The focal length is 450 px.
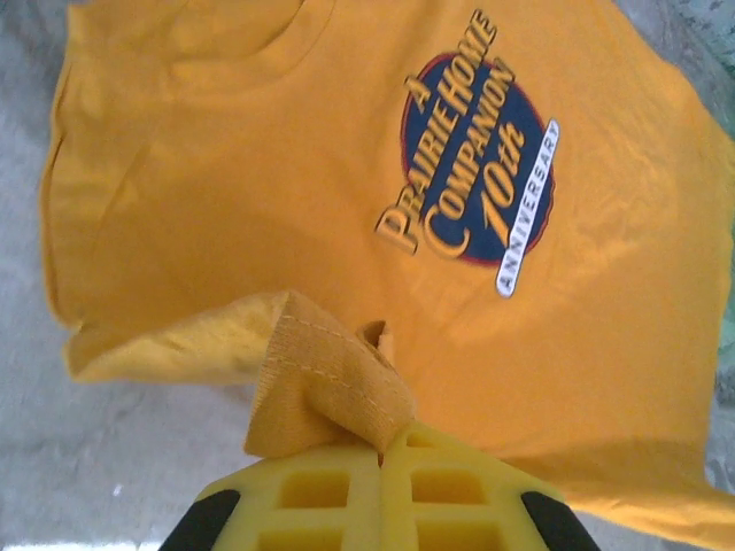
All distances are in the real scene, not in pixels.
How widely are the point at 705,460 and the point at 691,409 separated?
6.3 cm

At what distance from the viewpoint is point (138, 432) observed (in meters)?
0.21

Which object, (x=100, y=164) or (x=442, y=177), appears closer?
(x=100, y=164)

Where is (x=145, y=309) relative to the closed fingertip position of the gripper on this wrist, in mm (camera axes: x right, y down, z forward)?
(-110, -19, 122)

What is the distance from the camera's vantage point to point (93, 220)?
20.6cm

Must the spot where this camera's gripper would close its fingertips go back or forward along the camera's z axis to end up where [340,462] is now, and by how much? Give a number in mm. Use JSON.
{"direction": "back", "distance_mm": 21}

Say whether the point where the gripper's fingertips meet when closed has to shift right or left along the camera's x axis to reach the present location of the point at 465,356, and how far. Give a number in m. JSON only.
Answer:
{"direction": "right", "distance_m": 0.063}

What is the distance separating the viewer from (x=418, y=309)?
0.30 metres

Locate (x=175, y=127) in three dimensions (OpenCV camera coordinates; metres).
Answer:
(-0.101, -0.075, 0.227)

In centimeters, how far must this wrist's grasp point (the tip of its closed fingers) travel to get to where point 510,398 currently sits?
26.7

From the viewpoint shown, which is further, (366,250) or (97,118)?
(366,250)

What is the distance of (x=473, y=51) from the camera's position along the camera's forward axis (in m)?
0.34

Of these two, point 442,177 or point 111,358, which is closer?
point 111,358

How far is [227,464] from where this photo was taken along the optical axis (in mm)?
231

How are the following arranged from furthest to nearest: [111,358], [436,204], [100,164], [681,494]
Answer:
[681,494] → [436,204] → [100,164] → [111,358]

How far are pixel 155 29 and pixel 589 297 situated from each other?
1.228ft

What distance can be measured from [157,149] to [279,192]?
65mm

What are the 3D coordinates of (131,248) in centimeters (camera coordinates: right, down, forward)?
(-11.5, -1.3, 21.3)

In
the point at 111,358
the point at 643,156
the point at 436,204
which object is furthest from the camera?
the point at 643,156

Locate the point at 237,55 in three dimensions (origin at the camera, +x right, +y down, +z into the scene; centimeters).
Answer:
(-7.5, -12.2, 24.7)

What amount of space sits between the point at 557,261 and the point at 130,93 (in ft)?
1.06

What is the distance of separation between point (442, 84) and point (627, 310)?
10.91 inches

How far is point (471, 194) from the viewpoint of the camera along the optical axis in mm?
329

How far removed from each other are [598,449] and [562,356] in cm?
9.2

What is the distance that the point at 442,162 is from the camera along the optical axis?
0.32 metres

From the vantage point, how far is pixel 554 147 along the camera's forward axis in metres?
0.38

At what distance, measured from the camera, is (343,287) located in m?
0.27
